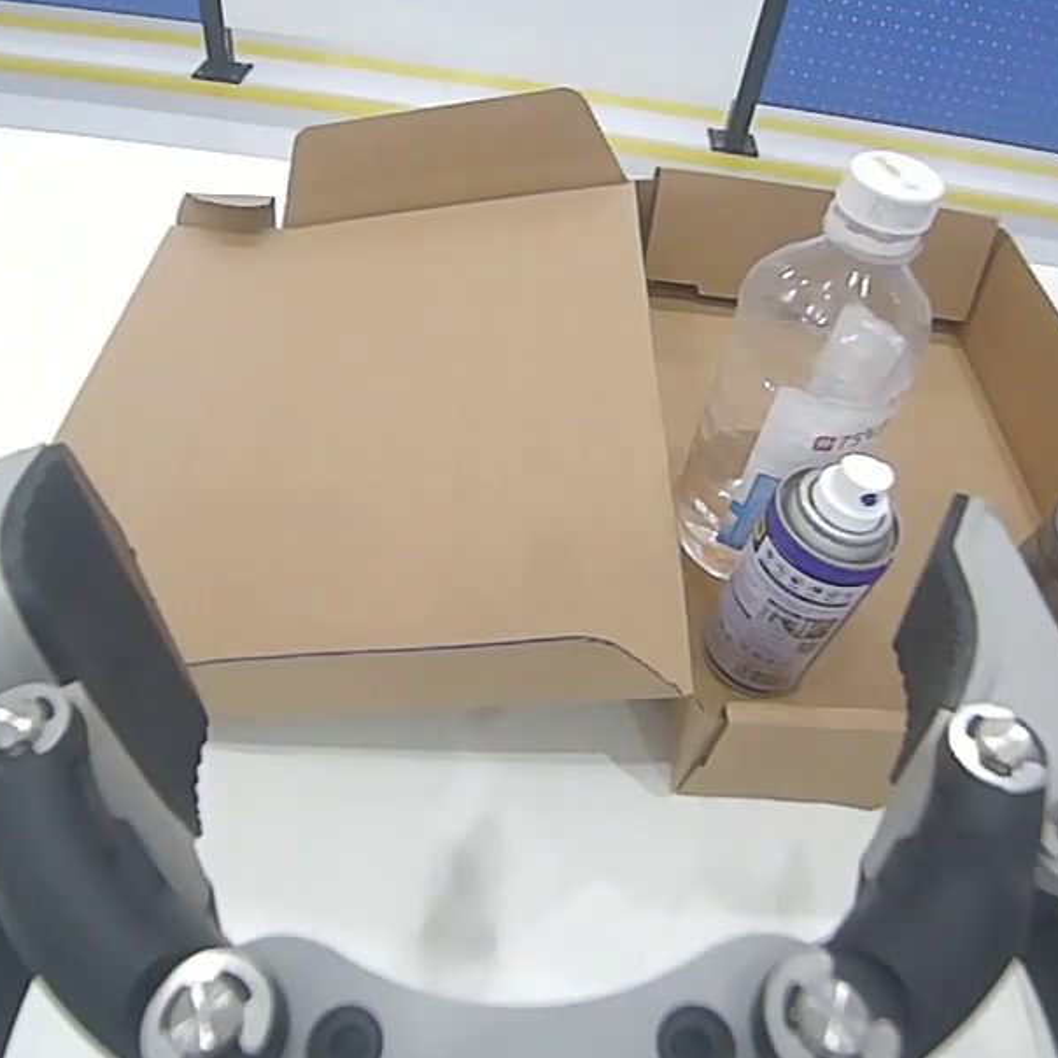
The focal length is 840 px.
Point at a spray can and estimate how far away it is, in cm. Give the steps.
Pixel: (804, 577)
Endpoints: (751, 538), (859, 604)
Size in the image = sqrt((859 - 751)^2 + (604 - 538)^2) = 127 px
Physical size ≈ 4.1 cm
Depth = focal length * physical size / size in the image = 840 * 4.1 / 127 = 27.1 cm
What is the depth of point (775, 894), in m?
0.285
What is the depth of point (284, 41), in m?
2.288
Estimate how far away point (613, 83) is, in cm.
230.8
